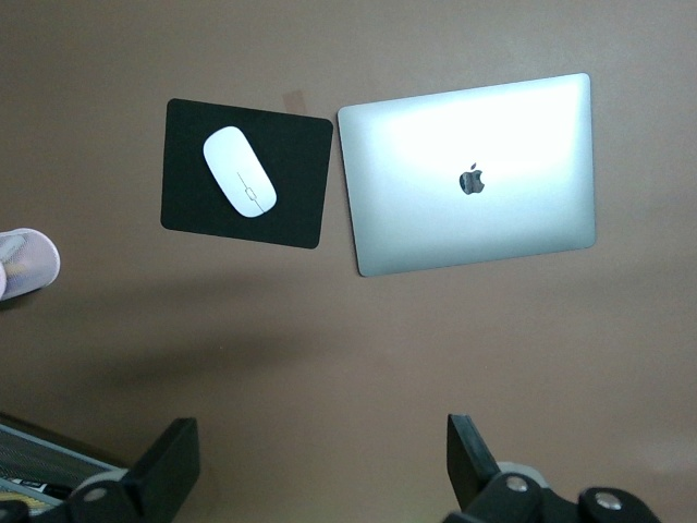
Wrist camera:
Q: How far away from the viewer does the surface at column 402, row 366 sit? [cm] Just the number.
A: 57.5
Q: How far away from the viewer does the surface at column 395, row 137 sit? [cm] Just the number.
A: 51.3
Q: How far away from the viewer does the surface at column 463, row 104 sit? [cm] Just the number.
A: 50.6
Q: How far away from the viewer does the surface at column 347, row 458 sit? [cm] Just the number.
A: 60.3
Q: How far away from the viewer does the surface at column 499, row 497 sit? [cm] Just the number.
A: 9.9
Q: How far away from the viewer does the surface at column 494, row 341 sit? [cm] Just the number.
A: 56.7
